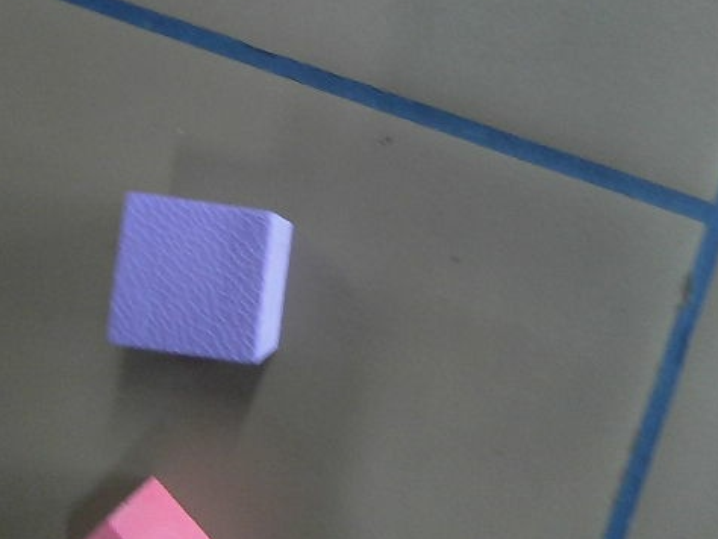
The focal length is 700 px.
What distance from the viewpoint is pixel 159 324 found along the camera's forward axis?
10.82 inches

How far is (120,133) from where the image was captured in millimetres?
335

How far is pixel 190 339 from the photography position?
27.5cm

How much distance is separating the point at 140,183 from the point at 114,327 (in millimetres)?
88

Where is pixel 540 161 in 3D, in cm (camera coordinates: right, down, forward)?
(8.5, -5.1, 33.1)

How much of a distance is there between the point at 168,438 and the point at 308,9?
21.6 cm

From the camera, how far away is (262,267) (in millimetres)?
274

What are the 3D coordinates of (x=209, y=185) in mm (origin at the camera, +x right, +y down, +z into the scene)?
(-72, -41, 334)

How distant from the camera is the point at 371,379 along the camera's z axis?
0.332 metres

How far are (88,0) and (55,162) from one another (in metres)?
0.082

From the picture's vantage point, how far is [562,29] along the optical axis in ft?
1.085

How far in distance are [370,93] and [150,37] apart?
0.111m

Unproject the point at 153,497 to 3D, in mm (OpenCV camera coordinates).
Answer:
(-93, 103, 319)

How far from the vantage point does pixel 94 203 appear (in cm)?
33.5

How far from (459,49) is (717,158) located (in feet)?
0.428

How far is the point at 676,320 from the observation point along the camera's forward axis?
0.330 meters

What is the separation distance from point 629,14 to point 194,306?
242mm

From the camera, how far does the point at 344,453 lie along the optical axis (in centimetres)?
33.3
